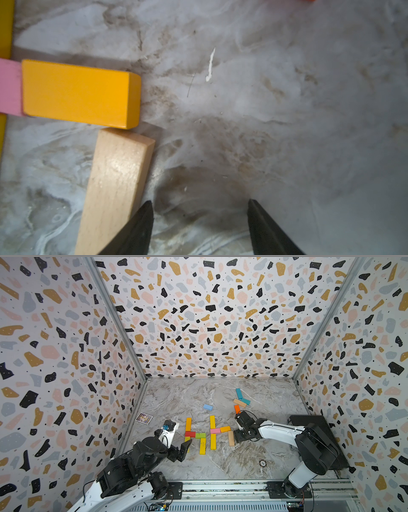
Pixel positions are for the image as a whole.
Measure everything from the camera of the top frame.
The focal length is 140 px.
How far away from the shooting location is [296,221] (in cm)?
9.6

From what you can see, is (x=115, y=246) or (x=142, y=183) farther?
(x=142, y=183)

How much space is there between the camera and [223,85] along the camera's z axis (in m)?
0.09

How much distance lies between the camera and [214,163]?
0.310 ft

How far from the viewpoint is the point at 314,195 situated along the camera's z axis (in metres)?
0.09

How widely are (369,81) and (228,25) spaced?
89mm

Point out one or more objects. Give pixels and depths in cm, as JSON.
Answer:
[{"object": "short orange block", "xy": [77, 92], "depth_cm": 7.8}, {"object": "tan bar", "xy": [114, 183], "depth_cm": 8.3}]

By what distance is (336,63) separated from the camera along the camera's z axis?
83mm

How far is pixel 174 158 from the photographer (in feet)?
0.31

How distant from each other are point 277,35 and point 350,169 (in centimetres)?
9.1

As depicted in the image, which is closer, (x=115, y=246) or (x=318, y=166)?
(x=115, y=246)

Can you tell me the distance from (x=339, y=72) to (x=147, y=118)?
0.390 ft

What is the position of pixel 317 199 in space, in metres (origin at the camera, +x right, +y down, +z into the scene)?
(0.077, 0.045, 0.094)

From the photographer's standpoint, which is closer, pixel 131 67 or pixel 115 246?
pixel 115 246

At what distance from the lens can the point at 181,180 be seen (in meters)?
0.10

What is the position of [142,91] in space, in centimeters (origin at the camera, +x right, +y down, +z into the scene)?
(-3.7, -2.1, 9.1)

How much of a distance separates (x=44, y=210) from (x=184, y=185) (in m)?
0.10

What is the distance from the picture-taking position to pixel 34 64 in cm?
7.7
